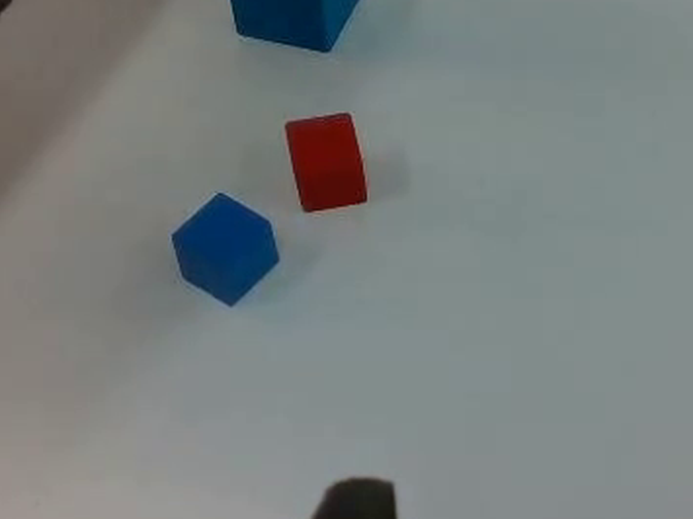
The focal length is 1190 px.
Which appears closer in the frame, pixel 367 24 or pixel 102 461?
pixel 102 461

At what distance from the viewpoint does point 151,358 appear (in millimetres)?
484

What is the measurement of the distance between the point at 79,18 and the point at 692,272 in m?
0.342

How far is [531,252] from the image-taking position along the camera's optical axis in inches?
19.62

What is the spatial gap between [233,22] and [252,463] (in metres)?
0.260

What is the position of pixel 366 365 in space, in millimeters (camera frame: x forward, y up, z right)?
(470, -42, 8)

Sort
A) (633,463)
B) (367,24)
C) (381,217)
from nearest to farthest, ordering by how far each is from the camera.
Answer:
(633,463), (381,217), (367,24)

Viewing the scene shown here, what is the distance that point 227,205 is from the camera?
1.616ft

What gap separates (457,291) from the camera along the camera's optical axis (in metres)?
0.489

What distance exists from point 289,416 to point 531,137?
7.02 inches

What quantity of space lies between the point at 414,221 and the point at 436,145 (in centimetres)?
4.8

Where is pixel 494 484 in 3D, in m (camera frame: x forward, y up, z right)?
(0.431, -0.082, 0.054)

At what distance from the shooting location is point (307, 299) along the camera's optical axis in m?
0.495

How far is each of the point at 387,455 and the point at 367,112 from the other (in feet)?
0.614

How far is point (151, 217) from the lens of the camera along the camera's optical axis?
21.00 inches

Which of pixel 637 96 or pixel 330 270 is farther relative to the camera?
pixel 637 96

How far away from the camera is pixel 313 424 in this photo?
45.5cm

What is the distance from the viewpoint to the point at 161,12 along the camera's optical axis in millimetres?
625

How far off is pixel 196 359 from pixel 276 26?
0.193 metres

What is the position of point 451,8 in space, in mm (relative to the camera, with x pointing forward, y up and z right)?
(607, 129, 54)

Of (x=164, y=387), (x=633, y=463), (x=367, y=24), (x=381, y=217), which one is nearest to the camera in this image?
(x=633, y=463)

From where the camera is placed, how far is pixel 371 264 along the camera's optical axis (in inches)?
19.82

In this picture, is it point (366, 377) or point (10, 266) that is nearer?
point (366, 377)
